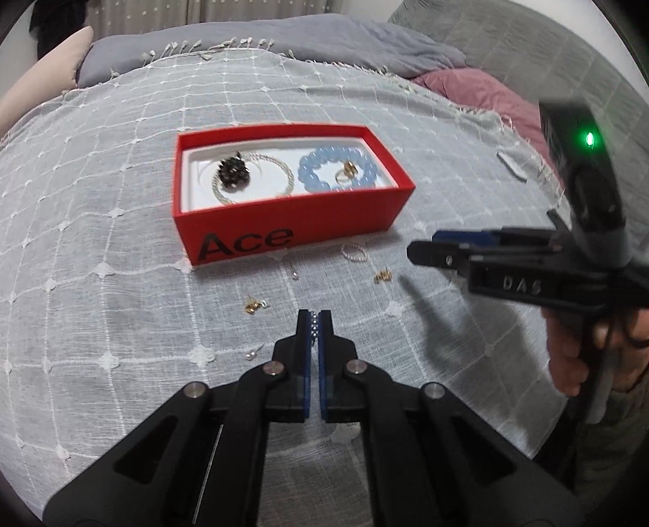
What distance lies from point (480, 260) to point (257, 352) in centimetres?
13.6

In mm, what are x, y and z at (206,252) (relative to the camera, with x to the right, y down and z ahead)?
(-82, -7, 162)

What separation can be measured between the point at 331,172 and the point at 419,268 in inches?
4.41

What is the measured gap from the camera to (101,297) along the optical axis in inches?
5.12

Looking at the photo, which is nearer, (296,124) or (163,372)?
(163,372)

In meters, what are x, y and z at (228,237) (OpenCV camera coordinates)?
(-0.063, -0.017, 0.158)

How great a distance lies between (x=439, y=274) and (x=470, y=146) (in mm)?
399

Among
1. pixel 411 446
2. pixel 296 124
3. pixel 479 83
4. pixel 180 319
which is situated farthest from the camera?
pixel 479 83

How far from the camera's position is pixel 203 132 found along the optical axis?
0.549 ft

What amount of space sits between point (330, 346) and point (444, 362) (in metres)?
0.13

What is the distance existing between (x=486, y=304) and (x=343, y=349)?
0.19 m

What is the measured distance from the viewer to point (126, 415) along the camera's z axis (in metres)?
0.10

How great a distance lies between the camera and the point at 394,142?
13.46 inches

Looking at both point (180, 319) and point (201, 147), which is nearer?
point (180, 319)

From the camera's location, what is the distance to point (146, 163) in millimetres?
210

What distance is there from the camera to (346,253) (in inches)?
8.12

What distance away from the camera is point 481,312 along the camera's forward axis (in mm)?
202

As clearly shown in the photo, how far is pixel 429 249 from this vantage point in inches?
6.36

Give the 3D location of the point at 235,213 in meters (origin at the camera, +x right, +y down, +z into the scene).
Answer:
(-0.052, -0.030, 0.141)

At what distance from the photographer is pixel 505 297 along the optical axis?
9.5 centimetres

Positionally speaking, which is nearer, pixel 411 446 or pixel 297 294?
pixel 411 446

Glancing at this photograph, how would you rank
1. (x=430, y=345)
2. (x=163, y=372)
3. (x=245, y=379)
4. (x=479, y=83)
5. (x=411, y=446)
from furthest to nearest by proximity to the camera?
(x=479, y=83), (x=430, y=345), (x=163, y=372), (x=245, y=379), (x=411, y=446)

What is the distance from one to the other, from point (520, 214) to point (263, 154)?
414 mm
